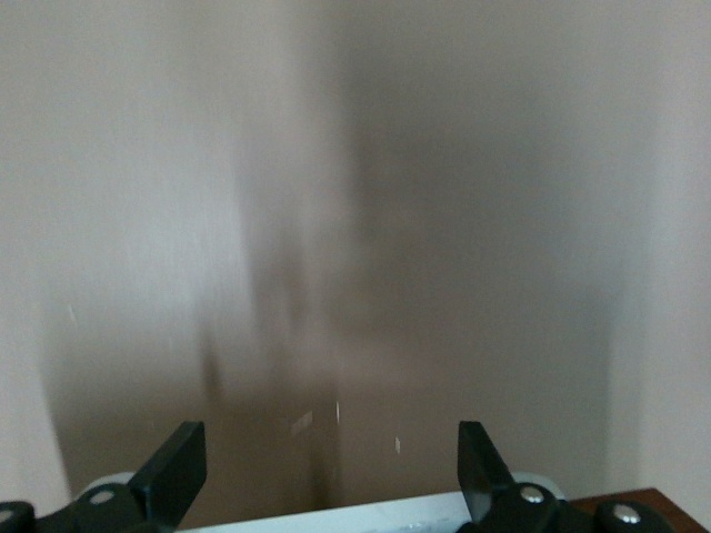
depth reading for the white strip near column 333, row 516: 14.5 cm
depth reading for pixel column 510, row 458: 29.7 cm
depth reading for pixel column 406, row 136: 25.0 cm
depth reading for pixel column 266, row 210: 24.8 cm
